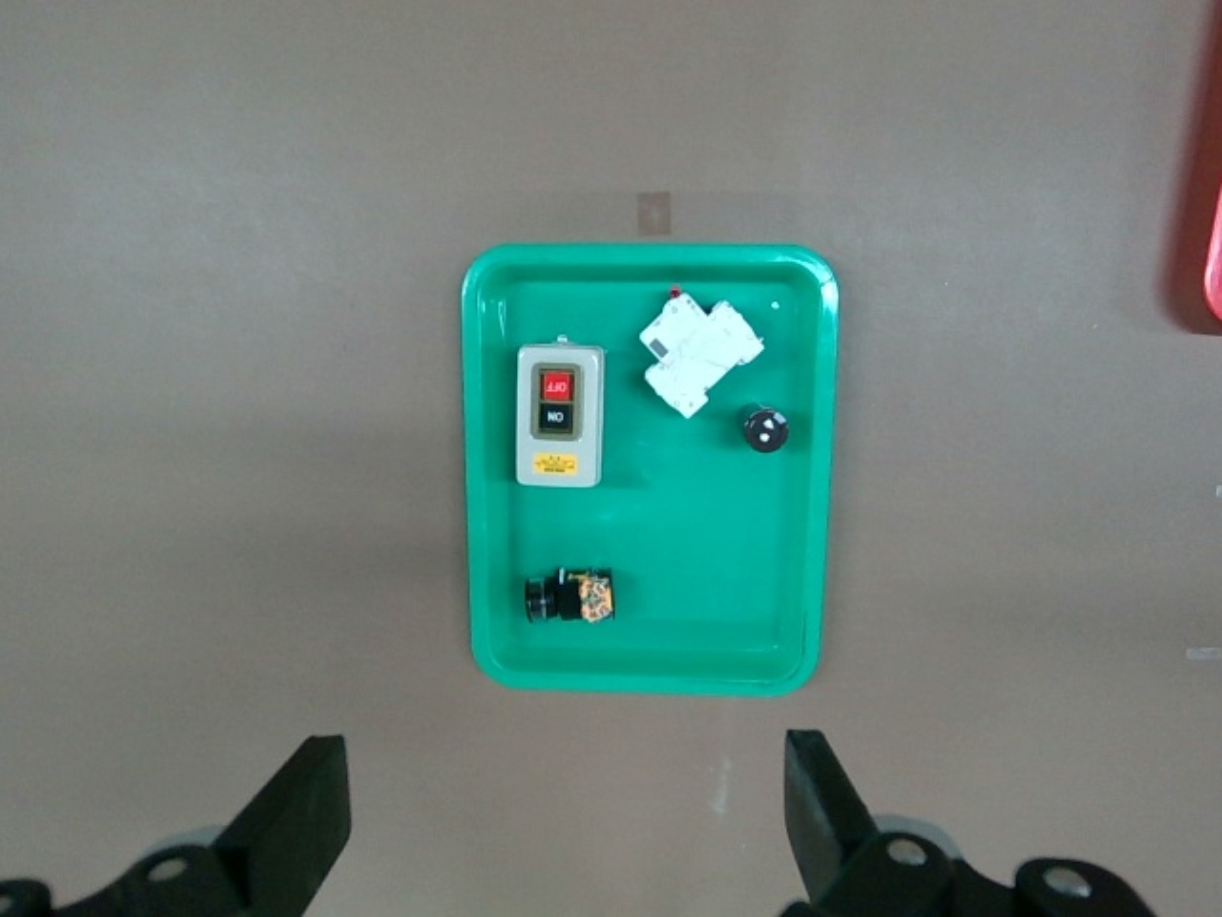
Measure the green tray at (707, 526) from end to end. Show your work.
Physical size ≈ 33.0 cm
Edges: (650, 245), (650, 690)
Apparent size = 690 - 245 = 445 px
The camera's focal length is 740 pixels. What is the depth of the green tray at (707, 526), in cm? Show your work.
Distance = focal length × physical size / apparent size = 740 × 33.0 / 445 = 54.9 cm
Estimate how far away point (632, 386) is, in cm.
55.2
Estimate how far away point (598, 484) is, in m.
0.569
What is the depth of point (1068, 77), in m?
0.497
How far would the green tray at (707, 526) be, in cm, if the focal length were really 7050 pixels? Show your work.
Distance = focal length × physical size / apparent size = 7050 × 33.0 / 445 = 522.8 cm
